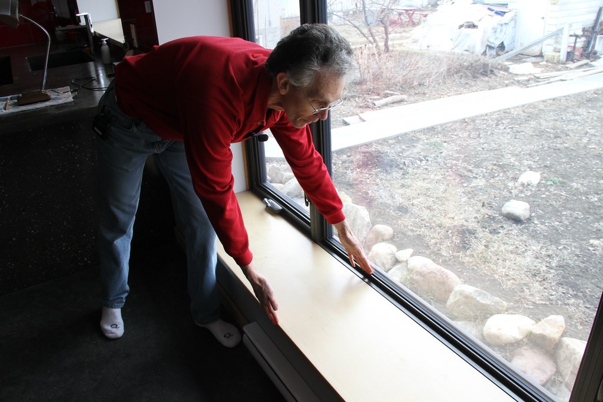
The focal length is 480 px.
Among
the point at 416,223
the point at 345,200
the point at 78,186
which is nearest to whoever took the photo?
the point at 416,223

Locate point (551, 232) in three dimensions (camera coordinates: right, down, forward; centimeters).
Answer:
(59, 7, 113)

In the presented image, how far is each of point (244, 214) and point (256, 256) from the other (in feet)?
1.23

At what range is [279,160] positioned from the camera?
2.33 meters

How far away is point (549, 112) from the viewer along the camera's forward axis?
1.07 meters

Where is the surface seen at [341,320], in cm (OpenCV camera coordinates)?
(13, 38, 154)

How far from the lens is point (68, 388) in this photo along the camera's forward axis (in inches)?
69.8

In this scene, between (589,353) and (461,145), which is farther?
(461,145)

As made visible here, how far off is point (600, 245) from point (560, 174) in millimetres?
173

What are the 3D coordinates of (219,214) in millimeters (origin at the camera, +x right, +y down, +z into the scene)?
(-214, 35, 1261)

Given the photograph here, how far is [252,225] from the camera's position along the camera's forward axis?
2.17 m

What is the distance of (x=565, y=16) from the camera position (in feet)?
3.14

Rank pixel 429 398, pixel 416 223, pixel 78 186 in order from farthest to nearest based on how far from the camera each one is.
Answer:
pixel 78 186 > pixel 416 223 > pixel 429 398

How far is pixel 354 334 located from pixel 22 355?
1.38m

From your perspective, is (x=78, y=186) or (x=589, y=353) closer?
(x=589, y=353)

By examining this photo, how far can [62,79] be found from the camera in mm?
2621

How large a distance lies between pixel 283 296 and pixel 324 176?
459 millimetres

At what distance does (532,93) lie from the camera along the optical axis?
42.8 inches

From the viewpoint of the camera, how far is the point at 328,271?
1.81 meters

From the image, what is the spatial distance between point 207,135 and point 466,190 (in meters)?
0.72

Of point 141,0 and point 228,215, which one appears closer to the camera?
point 228,215

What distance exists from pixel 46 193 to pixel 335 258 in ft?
4.43

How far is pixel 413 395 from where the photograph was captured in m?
1.24
